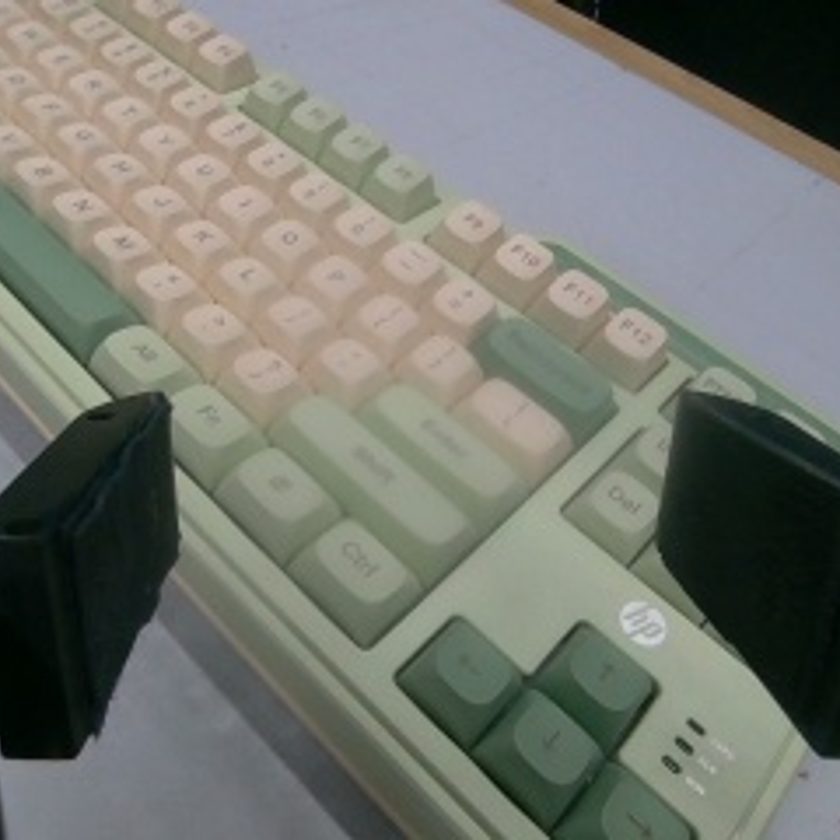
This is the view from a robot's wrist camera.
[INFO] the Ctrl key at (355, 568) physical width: 0.9in
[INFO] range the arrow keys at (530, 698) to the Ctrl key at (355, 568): 1.6in
